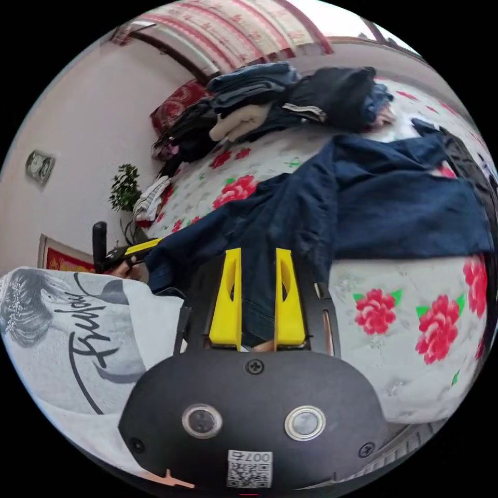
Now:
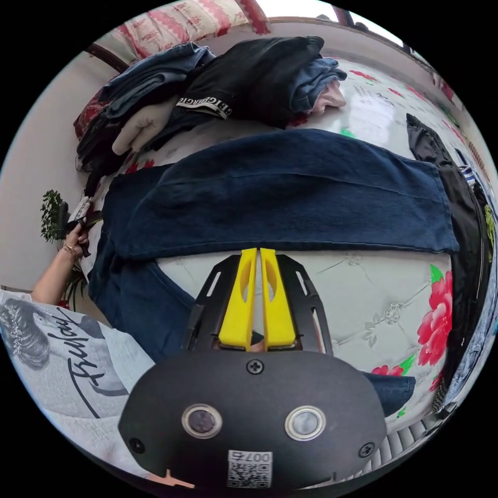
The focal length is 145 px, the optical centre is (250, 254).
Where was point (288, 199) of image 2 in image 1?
[369, 171]
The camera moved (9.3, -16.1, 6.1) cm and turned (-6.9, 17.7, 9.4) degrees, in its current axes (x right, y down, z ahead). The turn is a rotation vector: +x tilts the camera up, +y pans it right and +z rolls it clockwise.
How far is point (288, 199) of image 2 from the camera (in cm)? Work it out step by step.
Match in image 1: (369, 171)
Lens distortion: too large to triangulate
Depth ≈ 19.4 cm
